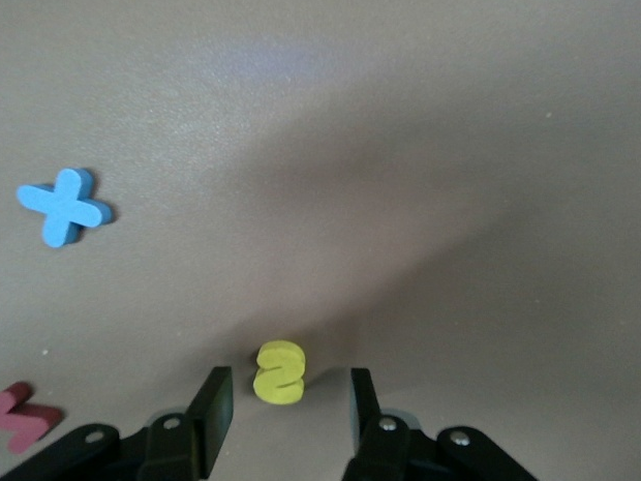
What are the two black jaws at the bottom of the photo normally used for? gripping and picking up objects
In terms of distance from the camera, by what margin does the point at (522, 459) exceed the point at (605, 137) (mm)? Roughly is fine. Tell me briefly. Around 30 mm, I think.
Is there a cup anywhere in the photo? No, there is no cup in the photo.
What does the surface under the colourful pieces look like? It is a plain greyish surface with a few tiny pale specks and soft shadows.
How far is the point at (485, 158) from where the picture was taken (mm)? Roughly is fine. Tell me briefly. Around 149 mm.
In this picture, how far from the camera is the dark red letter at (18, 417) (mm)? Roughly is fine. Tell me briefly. Around 160 mm.
